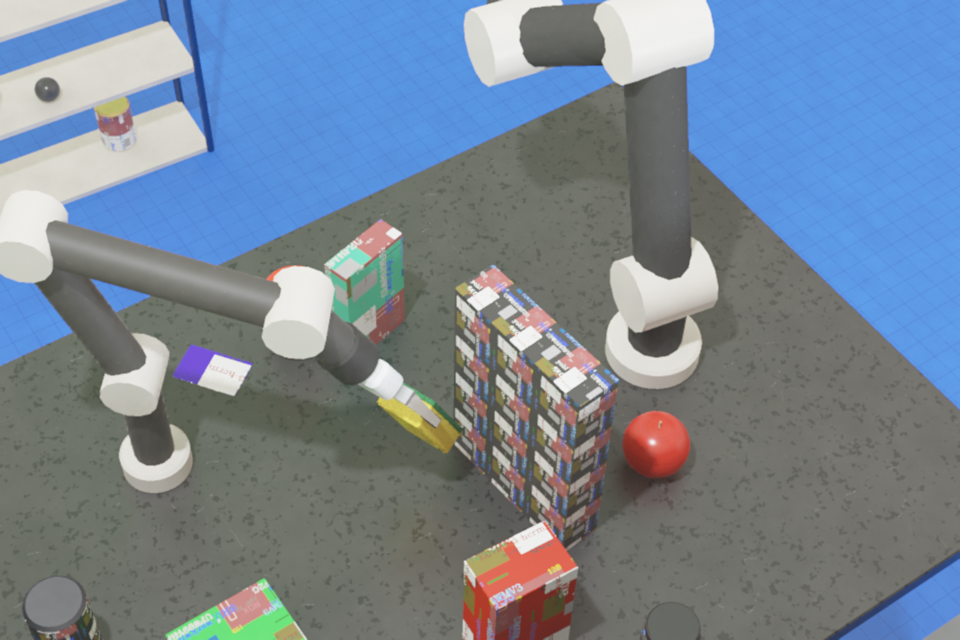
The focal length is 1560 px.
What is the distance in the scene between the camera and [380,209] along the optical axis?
2.14m

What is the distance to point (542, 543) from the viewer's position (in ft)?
5.32

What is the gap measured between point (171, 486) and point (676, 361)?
63.4 centimetres

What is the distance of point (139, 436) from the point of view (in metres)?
1.78

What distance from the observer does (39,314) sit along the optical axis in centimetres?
307.8

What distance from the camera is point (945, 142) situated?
3428 mm

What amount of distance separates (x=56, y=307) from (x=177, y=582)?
0.36 meters

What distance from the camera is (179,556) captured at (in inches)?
70.77

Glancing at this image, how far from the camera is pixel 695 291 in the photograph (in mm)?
1855

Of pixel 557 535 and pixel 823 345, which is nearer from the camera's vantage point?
pixel 557 535

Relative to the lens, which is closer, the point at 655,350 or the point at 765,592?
the point at 765,592

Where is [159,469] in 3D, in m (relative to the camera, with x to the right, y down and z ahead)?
(-0.376, 0.175, 1.830)

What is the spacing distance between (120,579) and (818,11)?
248.9 centimetres

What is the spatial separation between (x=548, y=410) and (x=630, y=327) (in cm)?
29.3

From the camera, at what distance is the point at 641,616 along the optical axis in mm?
1761

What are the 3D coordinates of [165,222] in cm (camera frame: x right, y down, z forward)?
(-65.2, -20.2, 323.6)

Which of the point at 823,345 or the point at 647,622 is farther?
the point at 823,345
